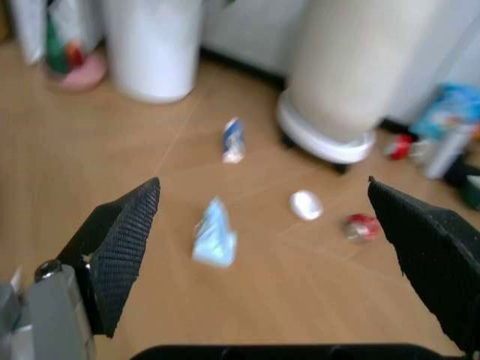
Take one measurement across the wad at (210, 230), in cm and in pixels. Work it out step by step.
Real size: about 10.8 cm
Endpoints: (196, 228), (236, 235)
Apparent size = sqrt((236 - 196)^2 + (235 - 228)^2) = 41 px
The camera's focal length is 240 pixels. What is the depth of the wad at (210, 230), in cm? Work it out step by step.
Distance = focal length * real size / apparent size = 240 * 10.8 / 41 = 63.2 cm
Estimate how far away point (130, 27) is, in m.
0.831
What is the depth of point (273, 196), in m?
0.792
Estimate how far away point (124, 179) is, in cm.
68.6
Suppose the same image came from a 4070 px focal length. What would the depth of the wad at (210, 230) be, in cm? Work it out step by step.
Distance = focal length * real size / apparent size = 4070 * 10.8 / 41 = 1072.1 cm
